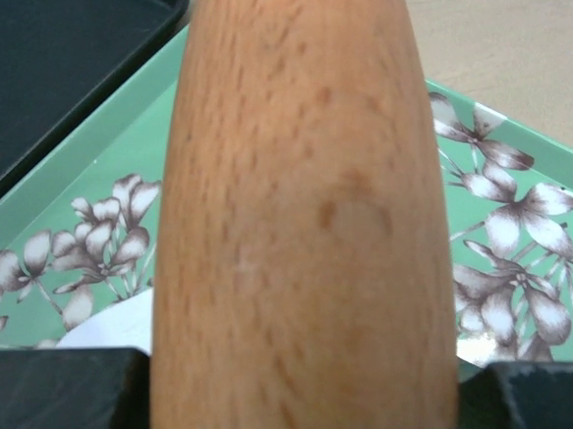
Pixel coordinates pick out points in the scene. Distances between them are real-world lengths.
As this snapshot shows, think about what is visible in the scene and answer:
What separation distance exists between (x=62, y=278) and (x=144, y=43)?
15.6cm

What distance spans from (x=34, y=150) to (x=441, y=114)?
0.781ft

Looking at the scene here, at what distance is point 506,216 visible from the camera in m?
0.220

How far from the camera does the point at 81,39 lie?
31.4cm

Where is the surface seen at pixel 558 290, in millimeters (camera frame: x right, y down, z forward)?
(136, 38, 201)

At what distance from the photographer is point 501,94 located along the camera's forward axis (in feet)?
0.845

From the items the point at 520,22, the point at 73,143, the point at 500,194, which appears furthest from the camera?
the point at 520,22

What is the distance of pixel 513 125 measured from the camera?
0.749ft

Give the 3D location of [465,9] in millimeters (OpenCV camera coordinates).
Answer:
(126, -145, 290)

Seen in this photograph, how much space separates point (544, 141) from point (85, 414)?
0.828ft

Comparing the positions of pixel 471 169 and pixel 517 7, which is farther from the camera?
pixel 517 7

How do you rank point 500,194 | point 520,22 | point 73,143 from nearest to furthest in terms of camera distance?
1. point 500,194
2. point 73,143
3. point 520,22

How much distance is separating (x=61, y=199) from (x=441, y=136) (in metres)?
0.225

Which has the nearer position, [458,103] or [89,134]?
[458,103]

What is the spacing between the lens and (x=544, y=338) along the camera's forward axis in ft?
0.631

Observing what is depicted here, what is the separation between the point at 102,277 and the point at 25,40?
0.201 metres

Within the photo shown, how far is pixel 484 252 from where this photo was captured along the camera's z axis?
213mm

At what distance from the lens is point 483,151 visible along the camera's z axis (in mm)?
238

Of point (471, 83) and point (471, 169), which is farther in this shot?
point (471, 83)

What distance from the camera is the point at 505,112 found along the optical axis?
252 millimetres

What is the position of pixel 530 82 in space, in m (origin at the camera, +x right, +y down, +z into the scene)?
(0.155, -0.084, 0.258)

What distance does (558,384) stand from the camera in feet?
0.101

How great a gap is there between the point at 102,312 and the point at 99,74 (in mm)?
165
